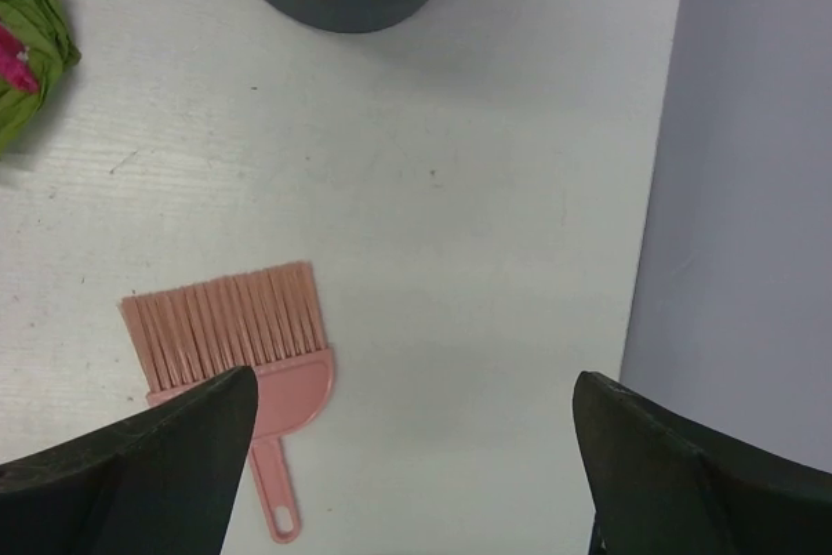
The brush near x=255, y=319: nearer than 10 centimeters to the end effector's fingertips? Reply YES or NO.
NO.
